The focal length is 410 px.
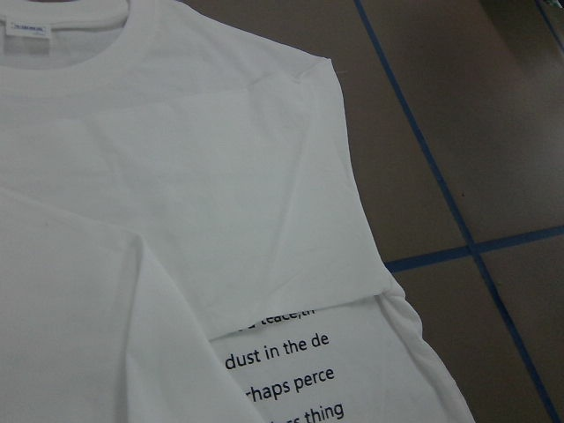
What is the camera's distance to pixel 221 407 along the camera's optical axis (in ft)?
0.836

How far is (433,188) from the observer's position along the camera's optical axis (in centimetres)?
41.1

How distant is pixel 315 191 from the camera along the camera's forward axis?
35.7 cm

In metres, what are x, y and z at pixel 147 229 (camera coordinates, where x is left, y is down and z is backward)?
(0.095, 0.011, -0.290)

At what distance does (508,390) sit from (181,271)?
28.3 centimetres

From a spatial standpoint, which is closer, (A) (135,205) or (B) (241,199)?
(A) (135,205)

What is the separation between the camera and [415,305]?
342 mm

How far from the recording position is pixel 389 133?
42.5 cm

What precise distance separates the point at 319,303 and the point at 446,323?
118 mm

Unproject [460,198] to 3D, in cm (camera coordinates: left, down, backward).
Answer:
(-18.2, -1.6, -41.9)

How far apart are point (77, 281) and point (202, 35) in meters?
0.256

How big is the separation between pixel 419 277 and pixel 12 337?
0.300 metres

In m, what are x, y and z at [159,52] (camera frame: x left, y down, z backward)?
(0.109, -0.143, -0.363)

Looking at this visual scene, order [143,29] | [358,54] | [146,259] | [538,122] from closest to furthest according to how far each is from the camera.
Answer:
1. [146,259]
2. [143,29]
3. [358,54]
4. [538,122]

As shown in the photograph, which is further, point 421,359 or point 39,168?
point 421,359

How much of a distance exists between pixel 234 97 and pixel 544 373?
1.207 ft

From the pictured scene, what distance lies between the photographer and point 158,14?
38.0 centimetres

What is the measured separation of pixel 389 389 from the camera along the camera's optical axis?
29.9 centimetres

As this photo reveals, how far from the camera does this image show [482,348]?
0.347 metres

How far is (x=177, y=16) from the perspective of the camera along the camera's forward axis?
38.9 centimetres

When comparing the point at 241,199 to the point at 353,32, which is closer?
the point at 241,199

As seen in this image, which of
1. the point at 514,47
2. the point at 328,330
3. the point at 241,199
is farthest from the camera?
the point at 514,47

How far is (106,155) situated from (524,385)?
387 mm
